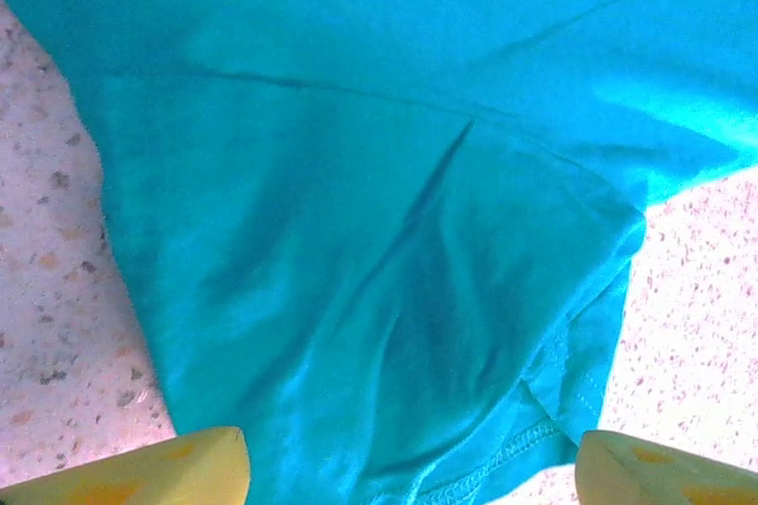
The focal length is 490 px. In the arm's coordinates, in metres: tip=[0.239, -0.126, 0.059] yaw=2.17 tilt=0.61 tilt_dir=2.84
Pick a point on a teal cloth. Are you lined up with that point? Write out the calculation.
Teal cloth: pixel (383, 182)
Spot straight below the gripper: (327, 379)
Gap right in the picture ≈ 0.016 m
Gap up in the picture ≈ 0.053 m
Picture right, in the arm's axes = (cos(yaw), sin(yaw)) = (cos(2.17), sin(2.17)) = (-0.564, 0.826)
Picture up, in the arm's axes = (-sin(yaw), cos(yaw)) = (-0.826, -0.564)
Move = gap right * picture right + gap up * picture up = 0.016 * (-0.564, 0.826) + 0.053 * (-0.826, -0.564) = (-0.053, -0.017) m
New position = tip + move = (0.239, -0.126) + (-0.053, -0.017) = (0.186, -0.143) m
Length of the move = sqrt((-0.053)^2 + (-0.017)^2) = 0.056 m
Lined up (within 0.02 m)? 0.056 >= 0.02, so no
